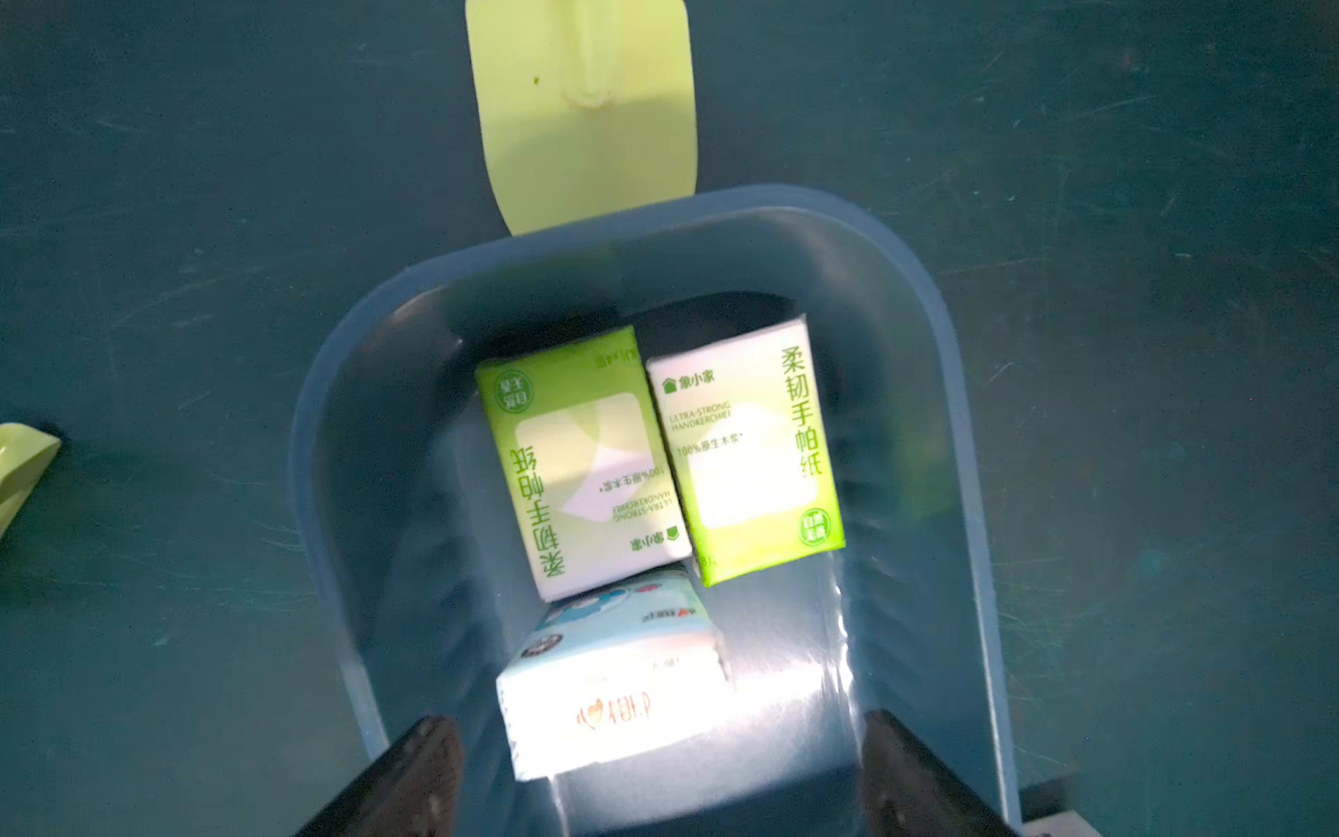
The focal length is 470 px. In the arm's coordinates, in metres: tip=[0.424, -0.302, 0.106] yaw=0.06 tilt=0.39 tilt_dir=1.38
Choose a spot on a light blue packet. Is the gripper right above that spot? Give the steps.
Light blue packet: pixel (615, 695)
Where the gripper would land: (654, 662)
Gap right in the picture: about -0.009 m
Gap up in the picture: about -0.006 m
Picture right, in the arm's axes = (cos(yaw), sin(yaw)) = (cos(0.06), sin(0.06)) = (0.998, 0.060)
Picture up, in the arm's axes = (-sin(yaw), cos(yaw)) = (-0.060, 0.998)
Move = gap right * picture right + gap up * picture up = -0.009 * (0.998, 0.060) + (-0.006) * (-0.060, 0.998) = (-0.009, -0.007) m
Target = tip + move = (0.424, -0.302) + (-0.009, -0.007) = (0.415, -0.309) m
Distance to move = sqrt((-0.009)^2 + (-0.007)^2) = 0.011 m
Lined up (within 0.02 m)? 0.011 < 0.02, so yes
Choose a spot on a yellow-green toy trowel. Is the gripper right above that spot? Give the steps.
Yellow-green toy trowel: pixel (586, 109)
Where the gripper would land: (654, 662)
Gap right in the picture: about -0.016 m
Gap up in the picture: about 0.147 m
Picture right, in the arm's axes = (cos(yaw), sin(yaw)) = (cos(0.06), sin(0.06)) = (0.998, 0.060)
Picture up, in the arm's axes = (-sin(yaw), cos(yaw)) = (-0.060, 0.998)
Move = gap right * picture right + gap up * picture up = -0.016 * (0.998, 0.060) + 0.147 * (-0.060, 0.998) = (-0.025, 0.146) m
Target = tip + move = (0.424, -0.302) + (-0.025, 0.146) = (0.399, -0.156) m
Distance to move = sqrt((-0.025)^2 + 0.146^2) = 0.148 m
Lined up (within 0.02 m)? 0.148 >= 0.02, so no
